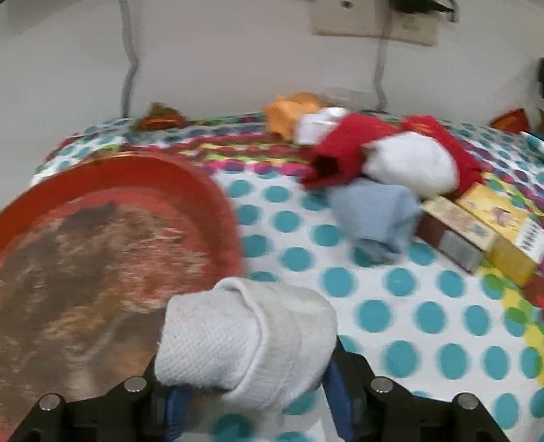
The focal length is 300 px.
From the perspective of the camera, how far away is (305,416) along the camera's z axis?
0.435 ft

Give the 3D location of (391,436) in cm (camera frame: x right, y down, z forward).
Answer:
(2.8, 4.8, 5.0)

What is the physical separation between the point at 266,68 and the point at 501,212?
0.329 meters

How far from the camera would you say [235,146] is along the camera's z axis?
342mm

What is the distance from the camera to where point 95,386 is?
143 mm

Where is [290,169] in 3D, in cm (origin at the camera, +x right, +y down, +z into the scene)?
(1.8, -5.2, 29.9)

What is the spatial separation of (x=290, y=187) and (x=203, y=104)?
8.83 inches

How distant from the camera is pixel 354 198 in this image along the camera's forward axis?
0.209 meters

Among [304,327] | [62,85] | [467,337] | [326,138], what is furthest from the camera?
[62,85]

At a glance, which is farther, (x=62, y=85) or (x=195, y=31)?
(x=62, y=85)

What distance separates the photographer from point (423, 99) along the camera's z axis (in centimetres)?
37.8

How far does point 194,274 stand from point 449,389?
18.7cm

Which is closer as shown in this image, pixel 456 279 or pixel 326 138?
pixel 456 279

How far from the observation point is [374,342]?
0.530ft

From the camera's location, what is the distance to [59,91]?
372 millimetres

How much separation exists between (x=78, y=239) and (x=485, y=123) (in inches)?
23.09

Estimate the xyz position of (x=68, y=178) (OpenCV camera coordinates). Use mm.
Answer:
(-230, -53, 283)

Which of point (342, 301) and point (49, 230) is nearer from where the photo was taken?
point (342, 301)

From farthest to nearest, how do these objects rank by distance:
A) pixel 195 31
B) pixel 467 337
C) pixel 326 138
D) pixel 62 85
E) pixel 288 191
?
1. pixel 62 85
2. pixel 195 31
3. pixel 288 191
4. pixel 326 138
5. pixel 467 337

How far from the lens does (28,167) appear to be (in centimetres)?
47.2

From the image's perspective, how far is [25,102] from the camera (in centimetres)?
37.4

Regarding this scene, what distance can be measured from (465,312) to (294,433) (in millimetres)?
137

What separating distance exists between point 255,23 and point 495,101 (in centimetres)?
38.2
